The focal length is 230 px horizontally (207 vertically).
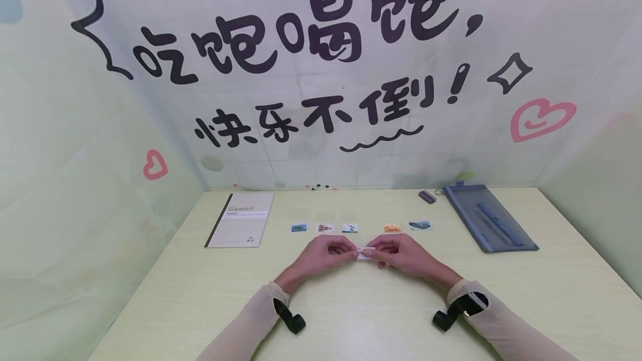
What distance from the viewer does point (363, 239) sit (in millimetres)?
560

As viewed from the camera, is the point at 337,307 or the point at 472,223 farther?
the point at 472,223

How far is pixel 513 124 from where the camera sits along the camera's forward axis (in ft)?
1.663

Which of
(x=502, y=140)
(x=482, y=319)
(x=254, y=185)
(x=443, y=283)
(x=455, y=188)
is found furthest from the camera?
(x=254, y=185)

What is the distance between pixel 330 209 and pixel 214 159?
0.362 m

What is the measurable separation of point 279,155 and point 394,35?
1.259ft

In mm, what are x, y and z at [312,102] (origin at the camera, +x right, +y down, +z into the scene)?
(-20, -184, 503)

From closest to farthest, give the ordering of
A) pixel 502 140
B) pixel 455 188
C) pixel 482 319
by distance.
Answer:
pixel 482 319 → pixel 502 140 → pixel 455 188

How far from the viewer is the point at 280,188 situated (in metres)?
0.726

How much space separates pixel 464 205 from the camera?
1.945ft

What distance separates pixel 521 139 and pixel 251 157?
65.4 centimetres

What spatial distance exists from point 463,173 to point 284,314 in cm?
56.6

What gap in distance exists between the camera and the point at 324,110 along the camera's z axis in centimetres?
51.4

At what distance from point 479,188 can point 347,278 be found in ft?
1.475

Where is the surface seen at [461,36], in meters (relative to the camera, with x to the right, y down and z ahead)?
(0.241, -0.275, 0.404)

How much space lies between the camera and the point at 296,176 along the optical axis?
0.684m

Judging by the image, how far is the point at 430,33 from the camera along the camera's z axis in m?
0.399

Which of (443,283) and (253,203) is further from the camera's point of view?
(253,203)

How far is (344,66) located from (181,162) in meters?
0.522

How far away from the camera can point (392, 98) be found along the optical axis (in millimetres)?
481

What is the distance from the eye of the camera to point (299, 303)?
1.520 ft

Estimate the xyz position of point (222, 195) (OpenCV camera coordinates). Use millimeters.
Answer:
(-314, 54, 733)
